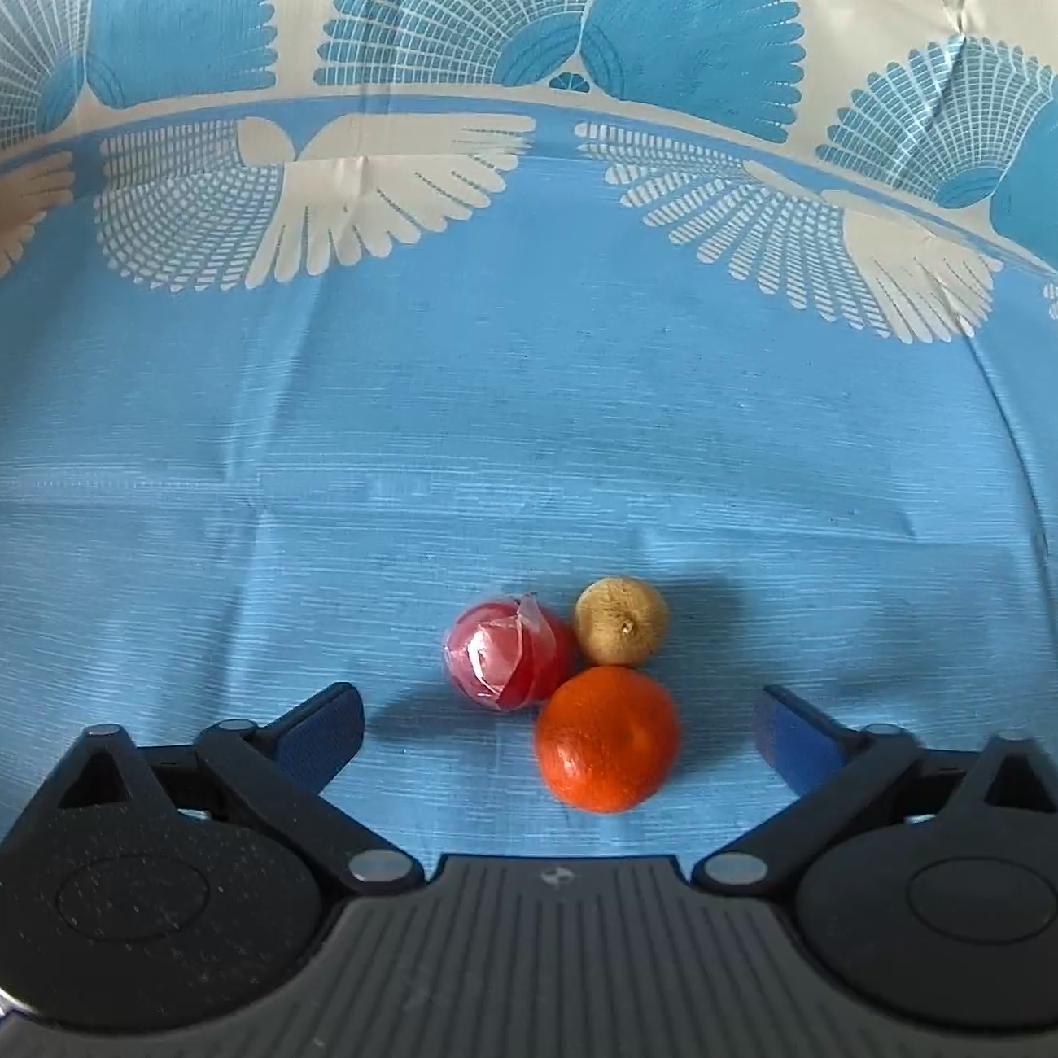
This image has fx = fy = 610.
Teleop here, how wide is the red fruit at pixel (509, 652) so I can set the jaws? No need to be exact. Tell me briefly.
Around 3 centimeters across.
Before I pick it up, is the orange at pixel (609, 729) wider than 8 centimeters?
no
